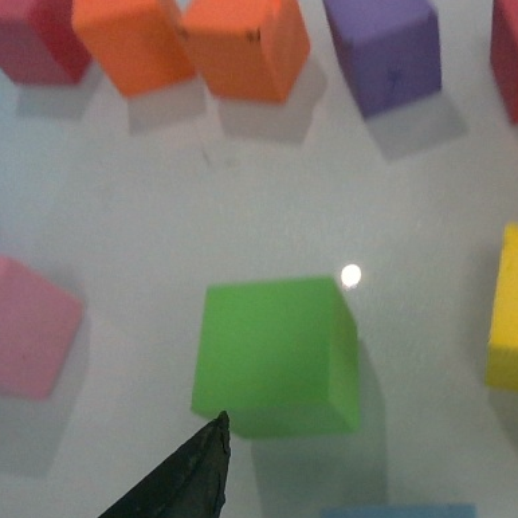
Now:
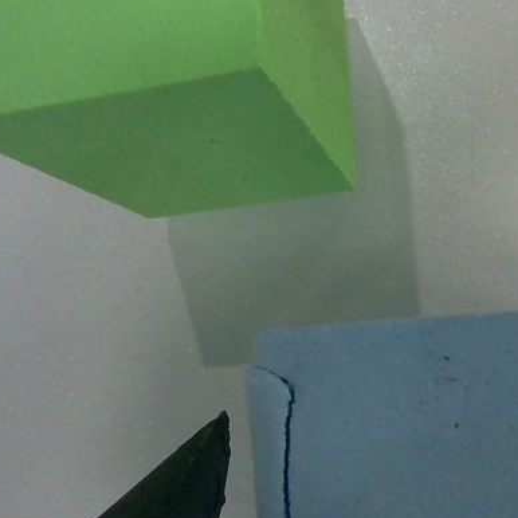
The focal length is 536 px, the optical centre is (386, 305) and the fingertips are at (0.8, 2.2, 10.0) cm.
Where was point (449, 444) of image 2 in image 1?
out of view
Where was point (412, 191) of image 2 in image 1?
[387, 432]
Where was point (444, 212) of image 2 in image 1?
[403, 446]
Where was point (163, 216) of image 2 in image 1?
[250, 438]
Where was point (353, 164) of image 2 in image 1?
[357, 421]
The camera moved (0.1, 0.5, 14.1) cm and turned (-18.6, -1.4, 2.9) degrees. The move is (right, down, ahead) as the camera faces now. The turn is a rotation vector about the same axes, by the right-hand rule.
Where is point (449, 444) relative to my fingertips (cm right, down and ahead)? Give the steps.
Same point in image 1: out of view, so can't triangulate
Depth ≈ 7.6 cm
Right of the camera = (x − centre x) × depth ÷ focal length = (449 − 386) × 7.6 ÷ 536 = 0.9 cm
Down from the camera = (y − centre y) × depth ÷ focal length = (444 − 305) × 7.6 ÷ 536 = 2.0 cm
From the fingertips = (right, down, depth) − fingertips = (0.9, 2.0, 7.6) − (0.8, 2.2, 10.0) = (0.1, -0.2, -2.4) cm
Between the fingers? maybe
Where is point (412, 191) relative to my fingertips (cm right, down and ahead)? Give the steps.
Same point in image 1: (387, 432)
Lens distortion: small
Without the rotation = (387, 432) rotated by (18.6, 1.4, -2.9) degrees = (402, 255)
Parallax in y = 255 − 191 = 64 px
Pixels from centre = 255 − 305 = -50 px
Depth = (focal length × move down − pixels from centre × move ahead) ÷ parallax = (536 × 0.5 − (-50) × 14.1) ÷ 64 = (268 − (-705)) ÷ 64 = 973 ÷ 64 = 15.2 cm
Right of the camera = (x − centre x) × depth ÷ focal length = (412 − 386) × 15.2 ÷ 536 = 0.7 cm
Down from the camera = (y − centre y) × depth ÷ focal length = (191 − 305) × 15.2 ÷ 536 = -3.2 cm
From the fingertips = (right, down, depth) − fingertips = (0.7, -3.2, 15.2) − (0.8, 2.2, 10.0) = (-0.1, -5.4, 5.2) cm
Between the fingers? no
